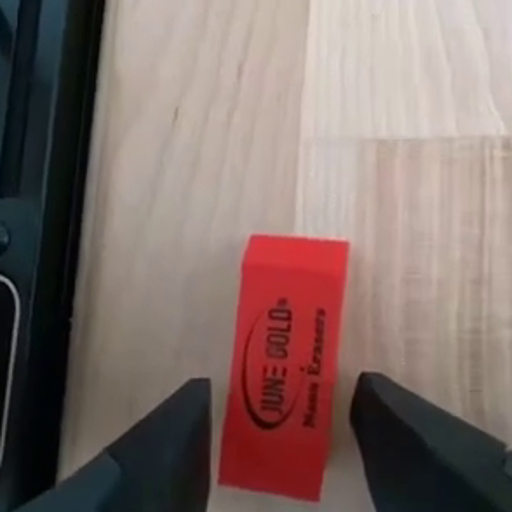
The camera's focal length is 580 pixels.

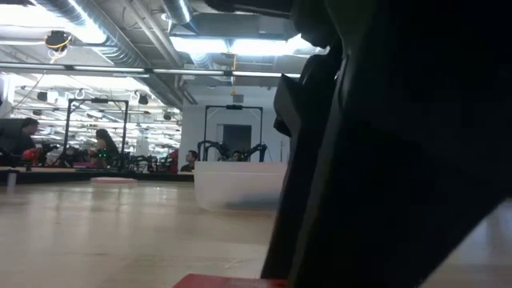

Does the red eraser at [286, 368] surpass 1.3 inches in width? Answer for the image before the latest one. Nope
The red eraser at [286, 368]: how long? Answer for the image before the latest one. ~1.6 inches
